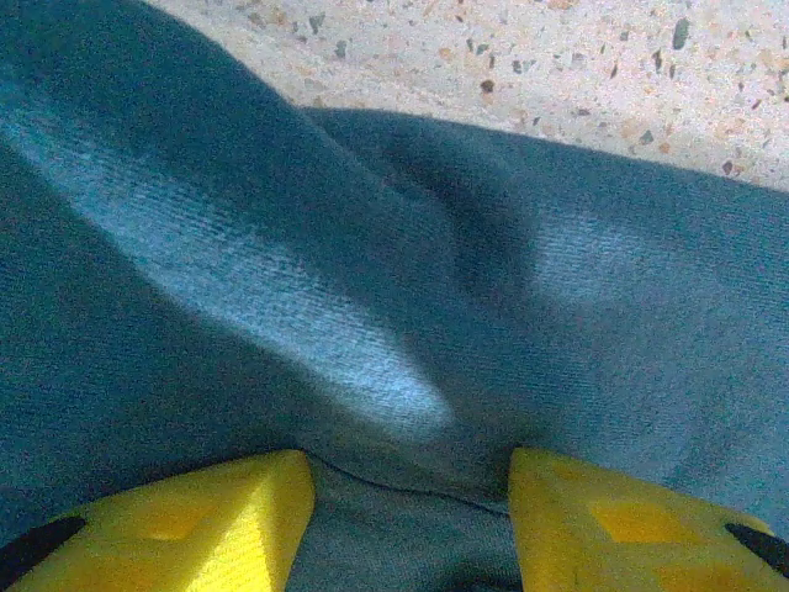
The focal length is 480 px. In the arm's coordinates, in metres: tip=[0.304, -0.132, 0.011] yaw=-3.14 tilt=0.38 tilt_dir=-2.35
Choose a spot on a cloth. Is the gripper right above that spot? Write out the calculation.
Cloth: at (403, 299)
Spot straight below the gripper: (400, 469)
Offset right in the picture ≈ 0.000 m
Offset up in the picture ≈ 0.035 m
Picture right, in the arm's axes = (cos(yaw), sin(yaw)) = (cos(-3.14), sin(-3.14)) = (-1.000, -0.002)
Picture up, in the arm's axes = (-sin(yaw), cos(yaw)) = (0.002, -1.000)
Move = offset right * picture right + offset up * picture up = 0.000 * (-1.000, -0.002) + 0.035 * (0.002, -1.000) = (0.000, -0.035) m
New position = tip + move = (0.304, -0.132) + (0.000, -0.035) = (0.304, -0.167) m
Length of the move = sqrt(0.000^2 + (-0.035)^2) = 0.035 m
Lined up (within 0.02 m)? 0.035 >= 0.02, so no
